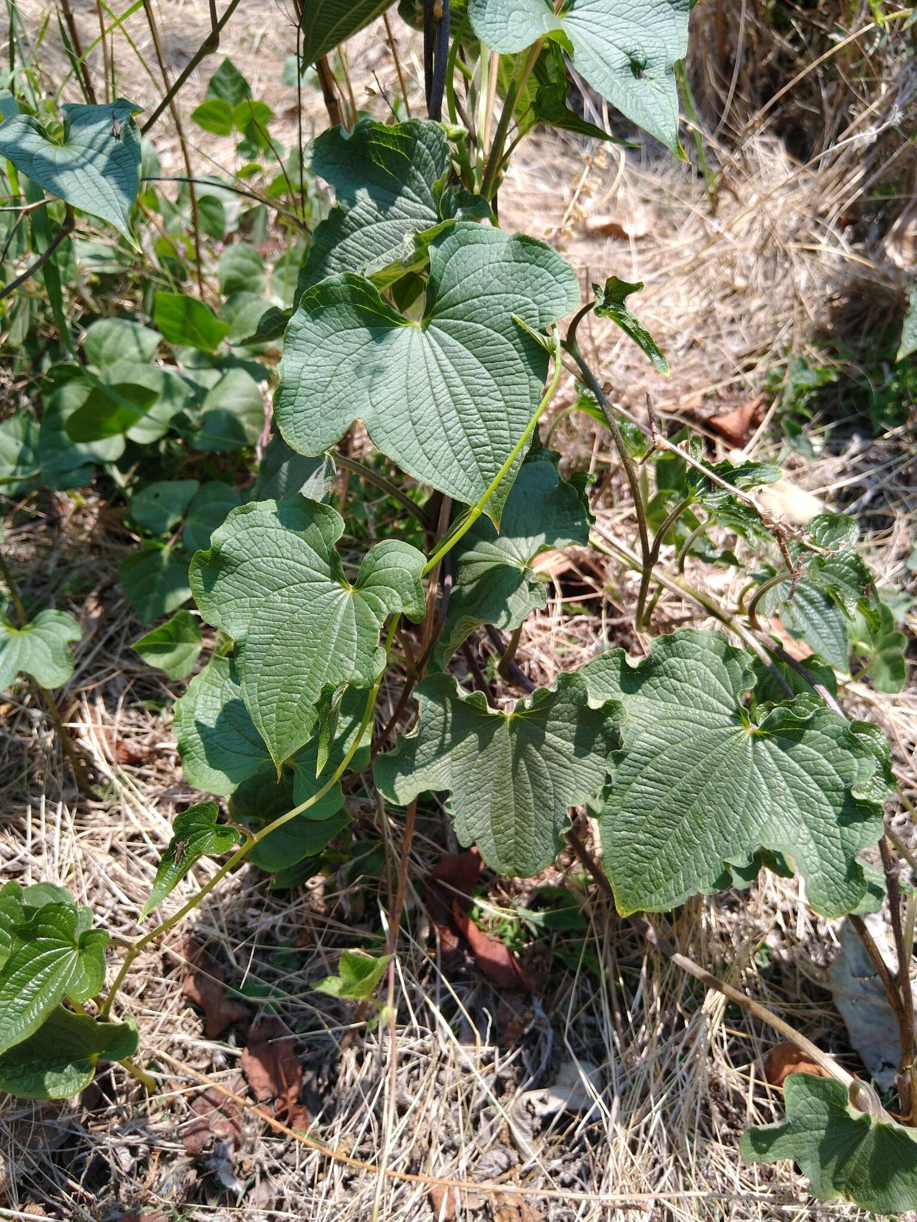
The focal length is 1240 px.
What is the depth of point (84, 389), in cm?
63.3
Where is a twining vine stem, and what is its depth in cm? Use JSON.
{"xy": [365, 722], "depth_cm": 47.2}
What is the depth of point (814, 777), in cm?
47.2
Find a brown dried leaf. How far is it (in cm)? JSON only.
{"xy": [275, 1072], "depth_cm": 52.1}
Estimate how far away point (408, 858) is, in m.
0.559
